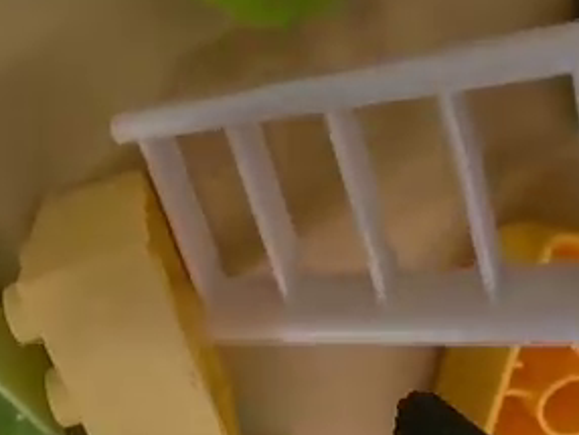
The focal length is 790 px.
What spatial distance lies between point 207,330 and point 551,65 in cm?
7.2

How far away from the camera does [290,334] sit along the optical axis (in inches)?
5.35

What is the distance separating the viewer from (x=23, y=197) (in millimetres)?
139

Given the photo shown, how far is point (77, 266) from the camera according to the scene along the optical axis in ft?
0.386

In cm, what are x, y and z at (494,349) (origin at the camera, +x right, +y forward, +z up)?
(3.5, 14.6, -2.3)

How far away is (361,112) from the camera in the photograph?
146 millimetres

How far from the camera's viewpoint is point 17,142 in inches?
5.32

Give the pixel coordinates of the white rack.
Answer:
(476, 130)

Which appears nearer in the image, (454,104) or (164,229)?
(454,104)

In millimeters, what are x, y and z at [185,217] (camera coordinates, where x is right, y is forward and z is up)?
(-19, 140, 0)

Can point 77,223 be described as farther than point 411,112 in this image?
No

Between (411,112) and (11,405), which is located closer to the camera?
(11,405)

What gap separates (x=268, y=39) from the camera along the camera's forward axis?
0.452ft

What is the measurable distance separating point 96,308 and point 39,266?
11 millimetres

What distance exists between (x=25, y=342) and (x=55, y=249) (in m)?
0.017

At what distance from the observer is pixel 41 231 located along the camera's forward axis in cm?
13.1

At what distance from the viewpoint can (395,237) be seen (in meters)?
0.157
